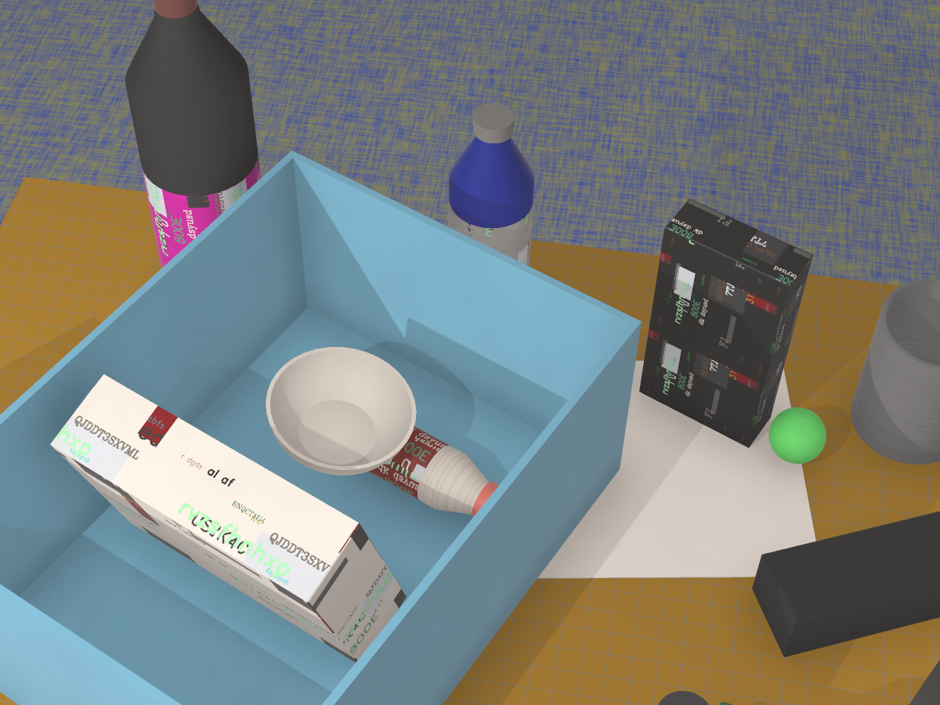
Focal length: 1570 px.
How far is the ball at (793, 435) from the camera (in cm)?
113.7
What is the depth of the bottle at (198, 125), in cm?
113.5
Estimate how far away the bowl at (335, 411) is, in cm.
112.7
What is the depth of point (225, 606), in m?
1.11
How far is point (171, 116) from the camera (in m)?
1.10
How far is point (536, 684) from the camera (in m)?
1.08
